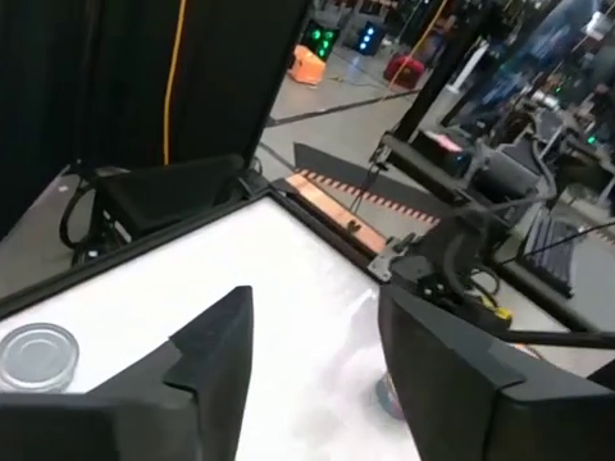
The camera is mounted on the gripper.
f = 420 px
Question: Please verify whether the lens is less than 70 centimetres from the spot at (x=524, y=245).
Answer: Nope

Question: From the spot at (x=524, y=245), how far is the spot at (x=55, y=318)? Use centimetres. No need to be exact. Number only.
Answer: 112

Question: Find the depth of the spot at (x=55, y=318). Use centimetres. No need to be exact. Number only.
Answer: 52

